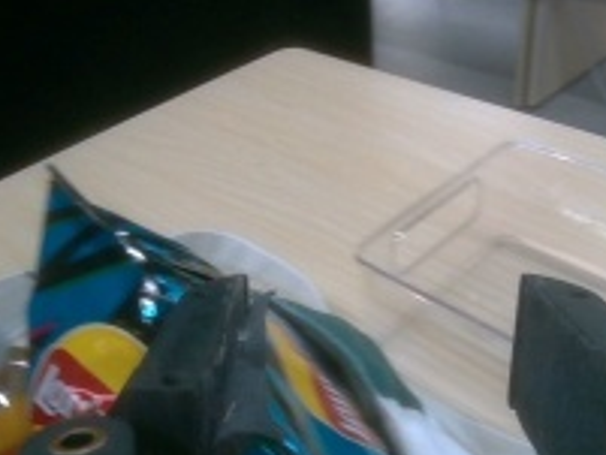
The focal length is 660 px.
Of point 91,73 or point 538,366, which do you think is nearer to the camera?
point 538,366

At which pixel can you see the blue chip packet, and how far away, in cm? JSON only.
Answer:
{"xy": [290, 417], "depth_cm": 15.2}

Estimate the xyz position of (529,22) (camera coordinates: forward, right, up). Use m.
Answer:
(1.752, 0.597, 0.537)

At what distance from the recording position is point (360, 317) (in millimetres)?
418

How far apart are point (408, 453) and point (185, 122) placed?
54.7cm

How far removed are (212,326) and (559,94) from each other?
6.685ft

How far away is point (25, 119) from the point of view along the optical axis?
139.9cm

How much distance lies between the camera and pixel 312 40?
168.2cm

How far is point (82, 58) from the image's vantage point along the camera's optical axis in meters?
1.441

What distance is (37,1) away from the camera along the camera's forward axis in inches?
52.46

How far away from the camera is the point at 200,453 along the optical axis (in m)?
0.069

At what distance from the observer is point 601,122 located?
1792mm

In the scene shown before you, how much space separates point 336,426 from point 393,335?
0.247m

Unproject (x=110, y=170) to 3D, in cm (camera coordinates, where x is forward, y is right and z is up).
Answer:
(61.5, -17.6, 5.1)

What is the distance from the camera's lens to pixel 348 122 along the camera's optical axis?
0.633 m

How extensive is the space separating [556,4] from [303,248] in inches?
59.75

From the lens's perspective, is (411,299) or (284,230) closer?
(411,299)

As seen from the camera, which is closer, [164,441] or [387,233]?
[164,441]
